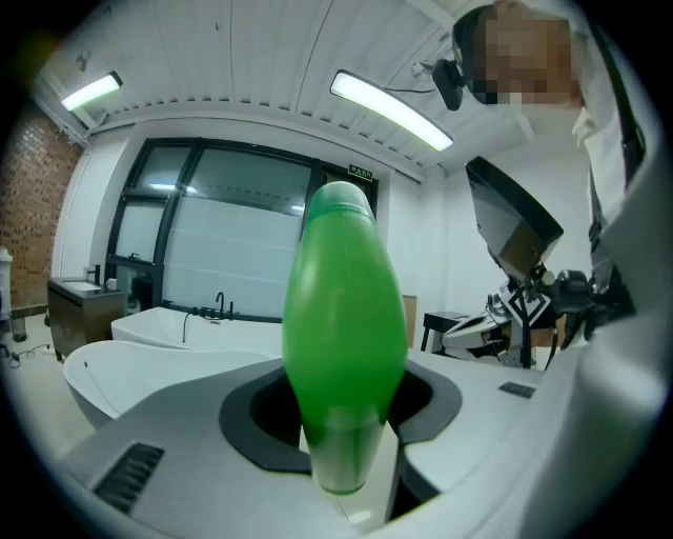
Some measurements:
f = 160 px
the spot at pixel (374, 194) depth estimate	2.06 m
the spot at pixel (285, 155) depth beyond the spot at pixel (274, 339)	0.46 m
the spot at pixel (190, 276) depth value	1.31 m
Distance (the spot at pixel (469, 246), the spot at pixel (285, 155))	2.42 m
